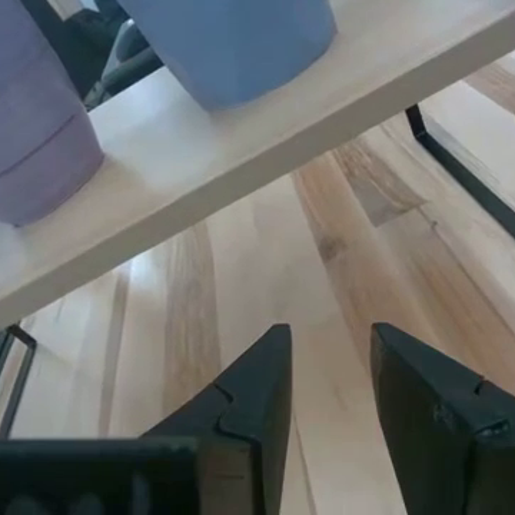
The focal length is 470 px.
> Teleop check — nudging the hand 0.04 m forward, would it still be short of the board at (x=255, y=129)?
yes
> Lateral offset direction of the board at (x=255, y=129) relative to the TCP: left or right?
left
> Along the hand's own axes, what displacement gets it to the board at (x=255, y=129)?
0.022 m left / 0.041 m up / 0.085 m forward
